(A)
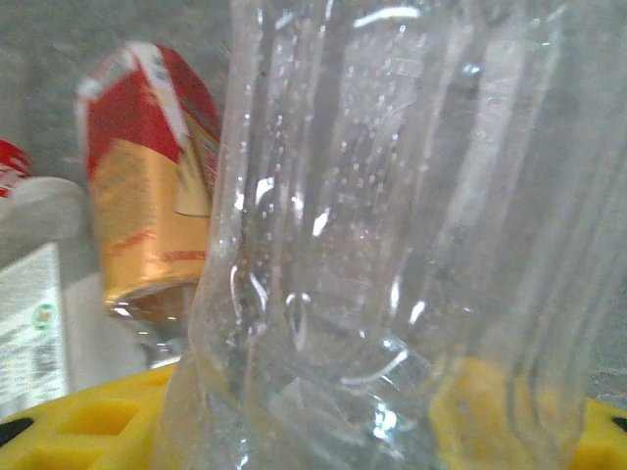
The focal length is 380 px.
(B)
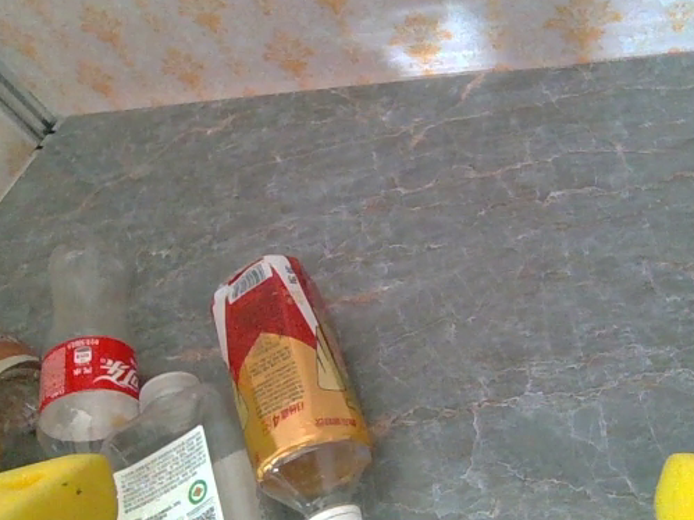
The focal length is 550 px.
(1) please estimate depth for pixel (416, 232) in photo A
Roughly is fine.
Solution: approximately 19 centimeters
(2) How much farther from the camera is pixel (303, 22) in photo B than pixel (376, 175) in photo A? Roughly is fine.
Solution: 32 centimeters
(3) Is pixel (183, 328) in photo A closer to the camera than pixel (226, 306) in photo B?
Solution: yes
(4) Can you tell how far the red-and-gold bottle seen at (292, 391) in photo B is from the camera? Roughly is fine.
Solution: approximately 29 centimeters
